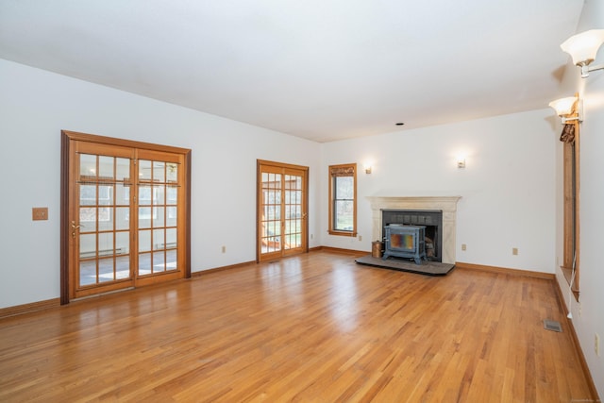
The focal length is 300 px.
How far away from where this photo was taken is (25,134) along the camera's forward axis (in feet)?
11.2

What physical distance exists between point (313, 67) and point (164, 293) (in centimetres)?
355

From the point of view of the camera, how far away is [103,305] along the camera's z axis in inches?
144

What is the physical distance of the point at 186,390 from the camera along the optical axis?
6.64ft

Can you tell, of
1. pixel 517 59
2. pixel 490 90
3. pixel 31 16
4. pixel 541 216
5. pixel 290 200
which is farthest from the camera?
pixel 290 200

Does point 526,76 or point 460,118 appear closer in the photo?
point 526,76

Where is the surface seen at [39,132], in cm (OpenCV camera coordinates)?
(-310, -81, 350)

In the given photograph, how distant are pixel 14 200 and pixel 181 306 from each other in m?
2.21

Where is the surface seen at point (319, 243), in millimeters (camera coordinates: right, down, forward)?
(454, 1104, 7711)

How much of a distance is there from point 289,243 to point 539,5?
18.5 ft

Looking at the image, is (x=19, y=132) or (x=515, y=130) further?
(x=515, y=130)

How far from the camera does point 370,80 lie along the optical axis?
3.76 meters

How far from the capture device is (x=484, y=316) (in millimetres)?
3289

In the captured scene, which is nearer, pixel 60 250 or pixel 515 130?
pixel 60 250

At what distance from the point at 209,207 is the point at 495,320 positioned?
441 cm

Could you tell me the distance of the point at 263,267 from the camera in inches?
225

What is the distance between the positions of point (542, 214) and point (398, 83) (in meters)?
3.35

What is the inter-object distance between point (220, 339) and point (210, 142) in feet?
11.7

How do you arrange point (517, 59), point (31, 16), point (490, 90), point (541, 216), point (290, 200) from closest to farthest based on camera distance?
point (31, 16)
point (517, 59)
point (490, 90)
point (541, 216)
point (290, 200)

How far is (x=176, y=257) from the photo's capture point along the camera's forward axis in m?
4.84

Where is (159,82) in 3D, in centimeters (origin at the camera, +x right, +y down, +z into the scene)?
(-185, -154, 385)

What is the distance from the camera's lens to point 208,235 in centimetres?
523

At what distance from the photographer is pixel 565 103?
2.79 meters
